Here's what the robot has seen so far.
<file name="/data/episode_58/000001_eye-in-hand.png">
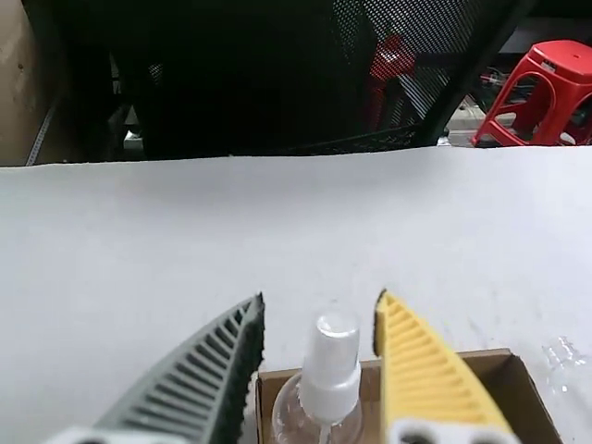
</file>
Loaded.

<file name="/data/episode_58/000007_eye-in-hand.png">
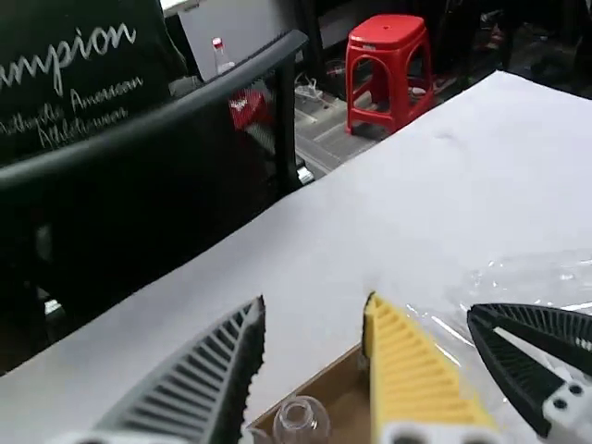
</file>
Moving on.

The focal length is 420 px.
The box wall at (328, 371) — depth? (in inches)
13.5 inches

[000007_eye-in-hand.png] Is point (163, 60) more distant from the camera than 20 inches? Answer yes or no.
yes

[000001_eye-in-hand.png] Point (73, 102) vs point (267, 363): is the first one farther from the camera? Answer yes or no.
yes

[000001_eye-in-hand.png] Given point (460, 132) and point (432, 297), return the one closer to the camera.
point (432, 297)

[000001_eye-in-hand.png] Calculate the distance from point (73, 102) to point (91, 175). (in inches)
47.7 inches

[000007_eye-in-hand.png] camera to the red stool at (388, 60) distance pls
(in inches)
62.2 inches

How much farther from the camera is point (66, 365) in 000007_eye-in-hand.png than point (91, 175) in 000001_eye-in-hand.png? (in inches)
2.4 inches

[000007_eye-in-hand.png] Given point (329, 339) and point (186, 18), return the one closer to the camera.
point (329, 339)

